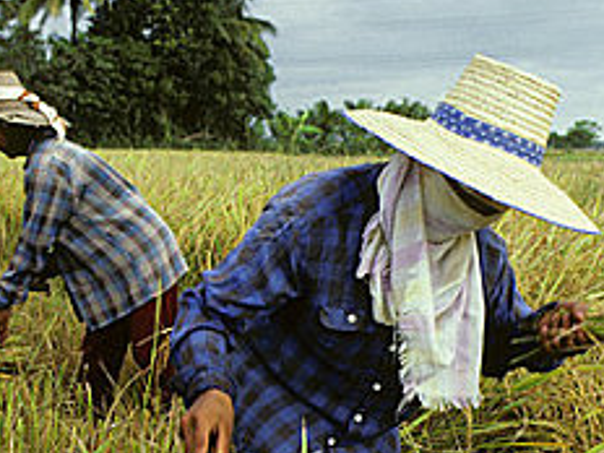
<question>Find the real distance, not the image one, between the blue plaid shirt located at [321, 339] and point [131, 219]. [m]</question>
<answer>about 1.42 m</answer>
<question>Estimate the extra distance from the camera to point [131, 219] compared with the blue plaid shirt located at [321, 339]. [m]</question>
<answer>about 1.27 m</answer>
<question>Could you estimate how far the farmer bending down located at [365, 334] is from the camera? [m]</question>
<answer>about 1.44 m</answer>
